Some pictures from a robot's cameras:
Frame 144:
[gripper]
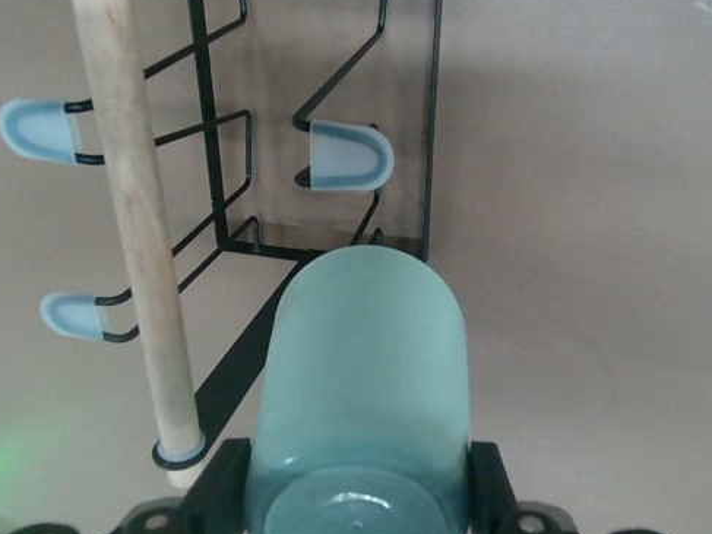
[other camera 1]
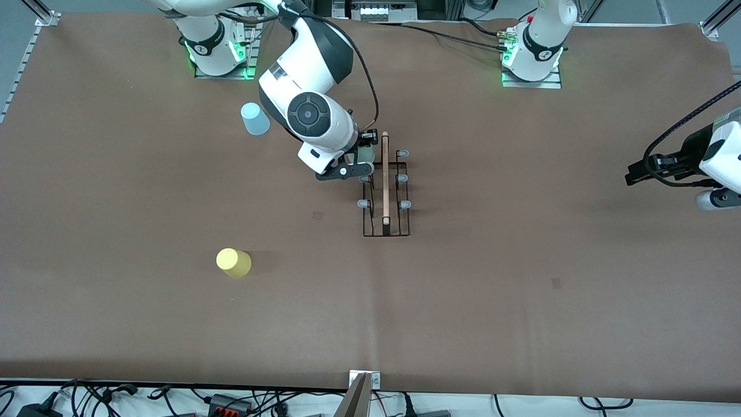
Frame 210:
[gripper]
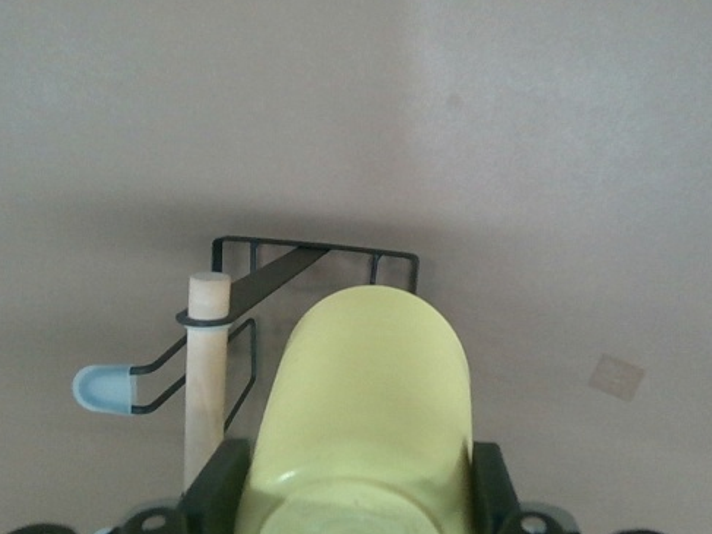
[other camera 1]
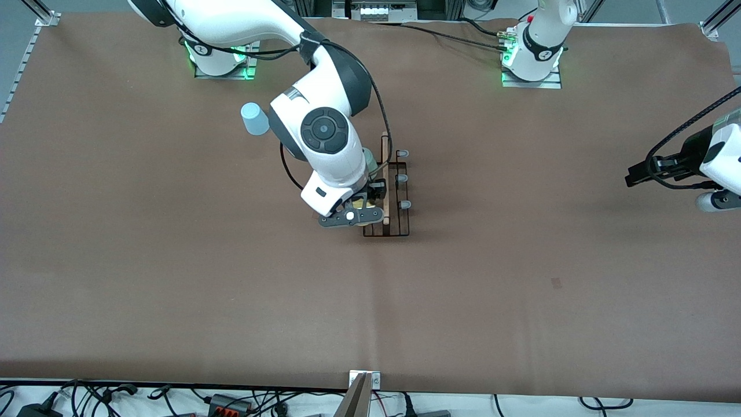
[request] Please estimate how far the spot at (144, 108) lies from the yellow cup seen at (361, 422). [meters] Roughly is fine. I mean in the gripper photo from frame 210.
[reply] About 0.30 meters apart.
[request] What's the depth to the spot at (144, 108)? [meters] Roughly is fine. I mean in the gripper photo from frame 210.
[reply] Around 0.37 meters.
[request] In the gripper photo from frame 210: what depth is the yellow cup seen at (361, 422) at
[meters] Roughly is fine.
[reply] The camera is 0.13 meters from the yellow cup seen at (361, 422).
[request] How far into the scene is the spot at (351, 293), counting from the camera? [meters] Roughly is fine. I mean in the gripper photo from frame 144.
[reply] About 0.17 meters from the camera.
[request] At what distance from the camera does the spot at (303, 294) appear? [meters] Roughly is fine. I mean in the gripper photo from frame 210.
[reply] Its depth is about 0.37 meters.
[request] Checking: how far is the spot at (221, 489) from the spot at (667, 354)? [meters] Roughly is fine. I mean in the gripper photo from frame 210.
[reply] Around 0.30 meters.
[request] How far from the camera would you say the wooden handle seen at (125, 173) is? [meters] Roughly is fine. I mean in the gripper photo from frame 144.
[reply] The depth is 0.16 meters.
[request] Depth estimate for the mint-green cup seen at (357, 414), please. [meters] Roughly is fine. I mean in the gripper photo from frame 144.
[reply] It's 0.13 meters away.
